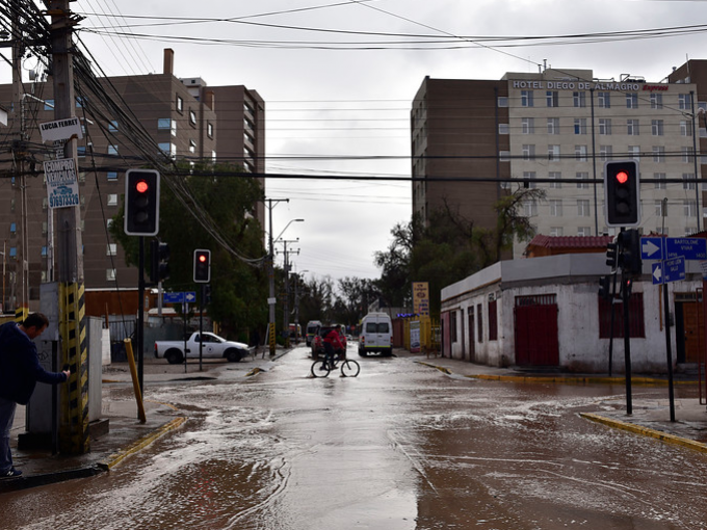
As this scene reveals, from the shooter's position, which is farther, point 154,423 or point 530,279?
point 530,279

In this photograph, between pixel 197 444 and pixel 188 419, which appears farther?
pixel 188 419

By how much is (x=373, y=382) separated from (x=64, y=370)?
1535 cm

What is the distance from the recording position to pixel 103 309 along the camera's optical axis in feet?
205

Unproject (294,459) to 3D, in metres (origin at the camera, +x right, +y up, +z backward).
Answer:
(-0.70, -2.33, -9.99)

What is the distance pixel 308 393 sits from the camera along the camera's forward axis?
68.2 feet

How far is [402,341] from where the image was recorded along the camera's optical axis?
75.4 meters

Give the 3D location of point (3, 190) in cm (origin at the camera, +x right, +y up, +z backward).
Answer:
(-3330, 708, -8033)

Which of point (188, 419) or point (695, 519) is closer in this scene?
point (695, 519)

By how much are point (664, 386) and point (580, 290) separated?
233 inches

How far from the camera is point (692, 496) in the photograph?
7.65m

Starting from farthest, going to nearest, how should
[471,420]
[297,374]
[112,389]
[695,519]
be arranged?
[297,374], [112,389], [471,420], [695,519]

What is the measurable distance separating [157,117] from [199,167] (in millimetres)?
30633

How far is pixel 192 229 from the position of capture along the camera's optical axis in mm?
48062

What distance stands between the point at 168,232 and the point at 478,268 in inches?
1187

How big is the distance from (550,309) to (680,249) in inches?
690

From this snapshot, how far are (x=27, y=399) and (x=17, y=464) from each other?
114cm

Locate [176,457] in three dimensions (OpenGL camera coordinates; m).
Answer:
(-2.22, -2.41, -10.51)

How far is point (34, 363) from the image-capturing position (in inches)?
343

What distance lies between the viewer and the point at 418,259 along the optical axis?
71.4 metres

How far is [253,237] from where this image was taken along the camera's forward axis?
54.6m

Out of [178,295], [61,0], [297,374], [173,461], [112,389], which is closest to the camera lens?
[173,461]

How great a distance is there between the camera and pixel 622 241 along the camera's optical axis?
1472 centimetres
